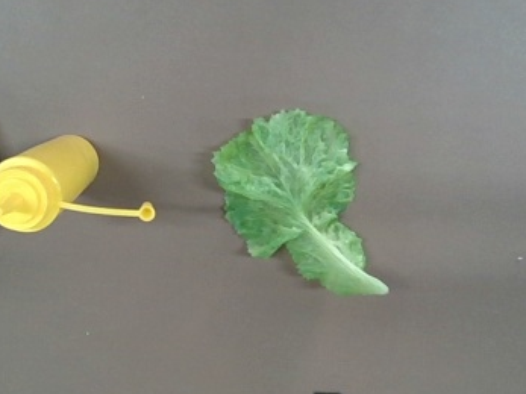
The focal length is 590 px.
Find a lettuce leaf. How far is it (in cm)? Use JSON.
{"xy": [291, 197], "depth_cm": 47.3}
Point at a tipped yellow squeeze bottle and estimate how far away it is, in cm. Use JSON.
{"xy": [40, 185], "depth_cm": 35.2}
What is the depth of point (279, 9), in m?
0.464
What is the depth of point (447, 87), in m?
0.469
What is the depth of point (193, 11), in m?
0.467
